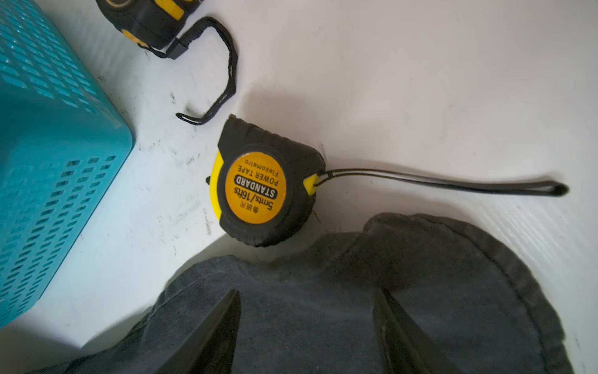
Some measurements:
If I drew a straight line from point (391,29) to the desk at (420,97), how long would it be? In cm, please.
4.4
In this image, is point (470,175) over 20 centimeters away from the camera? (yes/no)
no
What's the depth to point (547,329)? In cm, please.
10.7
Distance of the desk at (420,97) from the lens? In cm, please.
12.8
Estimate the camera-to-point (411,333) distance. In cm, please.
6.7
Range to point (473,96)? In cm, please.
12.1
